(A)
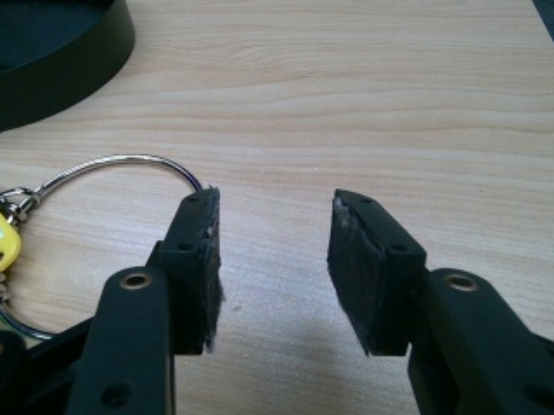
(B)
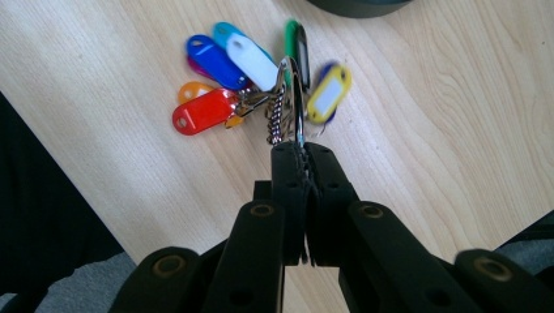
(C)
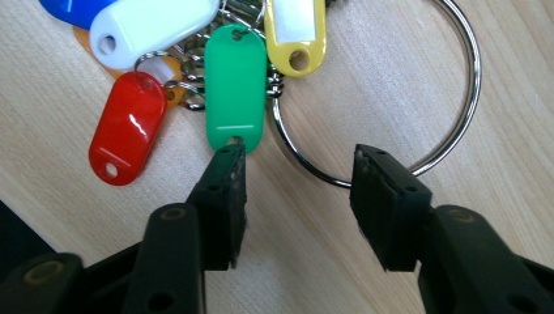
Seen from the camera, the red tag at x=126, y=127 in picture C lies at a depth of 10.5 centimetres.
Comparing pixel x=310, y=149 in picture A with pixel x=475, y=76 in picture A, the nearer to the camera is pixel x=310, y=149 in picture A.
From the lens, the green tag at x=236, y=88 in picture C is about 10.2 centimetres away.
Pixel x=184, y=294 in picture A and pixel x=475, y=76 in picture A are 19.8 centimetres apart.
